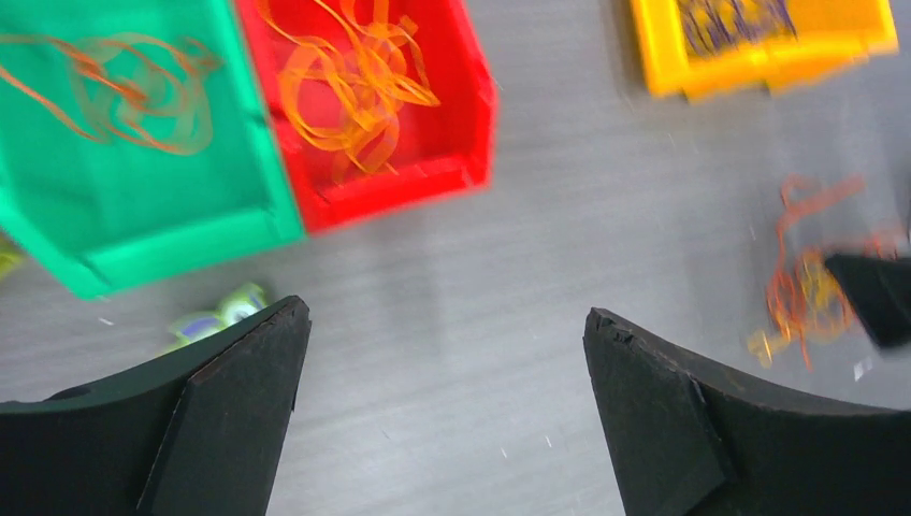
In image coordinates, the gripper lies on the following side of the yellow bin at column 846, row 27: left.
The yellow bin at column 846, row 27, as compared with the red bin at column 463, row 156, is found further to the right in the image.
the on-screen vertical direction for getting the red bin at column 463, row 156 to the yellow bin at column 846, row 27 is up
